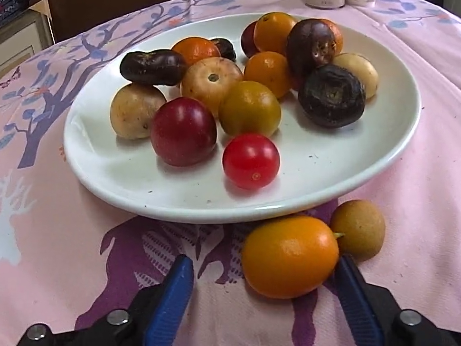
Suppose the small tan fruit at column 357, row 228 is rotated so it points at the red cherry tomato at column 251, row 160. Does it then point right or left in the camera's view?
Left.
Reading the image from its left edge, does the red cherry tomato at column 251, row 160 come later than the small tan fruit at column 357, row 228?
No.
